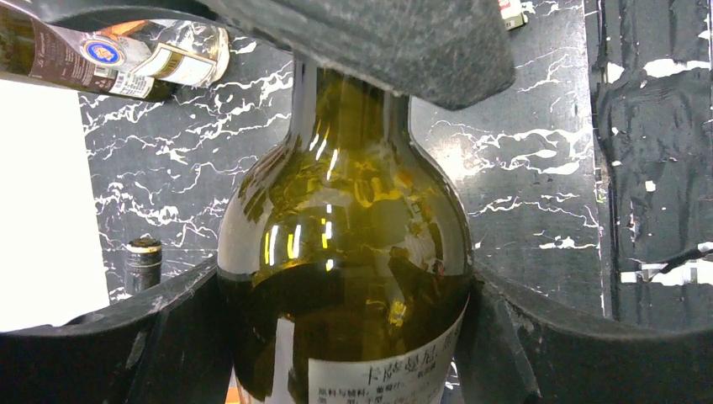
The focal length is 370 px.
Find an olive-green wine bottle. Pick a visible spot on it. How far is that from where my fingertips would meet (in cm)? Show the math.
Where the fingertips would meet: at (344, 249), depth ≈ 14.9 cm
Olive-green wine bottle: at (345, 244), depth ≈ 8.0 cm
Forward = object depth - fingertip depth = 8.0 - 14.9 = -6.9 cm
Right of the fingertips ≈ 0.1 cm
Down from the fingertips ≈ -0.9 cm
Straight-line distance = √(forward² + right² + down²) = √((-6.9)² + 0.1² + (-0.9)²) = 7.0 cm
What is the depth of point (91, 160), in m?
0.594
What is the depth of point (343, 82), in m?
0.081
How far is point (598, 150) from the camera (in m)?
0.295
